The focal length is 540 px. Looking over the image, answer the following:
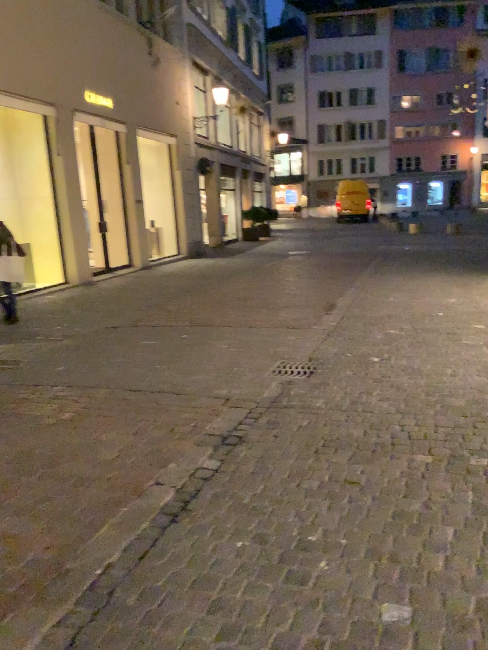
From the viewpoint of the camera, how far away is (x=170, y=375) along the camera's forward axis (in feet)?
15.0

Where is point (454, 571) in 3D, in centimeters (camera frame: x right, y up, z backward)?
(75, -90, -191)

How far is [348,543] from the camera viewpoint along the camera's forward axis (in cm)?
212

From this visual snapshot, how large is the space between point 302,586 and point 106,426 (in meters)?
1.97

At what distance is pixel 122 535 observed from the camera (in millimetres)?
2309

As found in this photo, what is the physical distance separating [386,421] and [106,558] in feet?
6.17

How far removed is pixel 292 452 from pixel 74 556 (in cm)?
129

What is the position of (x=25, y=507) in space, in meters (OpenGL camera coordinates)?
(-1.04, -0.91, -2.57)

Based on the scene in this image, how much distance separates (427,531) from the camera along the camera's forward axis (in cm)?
216

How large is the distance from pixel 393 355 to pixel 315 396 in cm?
115

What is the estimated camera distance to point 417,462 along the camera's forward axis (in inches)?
109

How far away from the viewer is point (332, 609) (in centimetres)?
177

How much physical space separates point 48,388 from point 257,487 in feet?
7.80

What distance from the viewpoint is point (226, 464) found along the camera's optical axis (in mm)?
2918

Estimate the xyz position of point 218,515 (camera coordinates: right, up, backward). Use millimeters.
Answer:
(-109, -887, -2412)

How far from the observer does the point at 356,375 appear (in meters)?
4.27

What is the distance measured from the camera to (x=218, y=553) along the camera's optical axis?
6.99ft
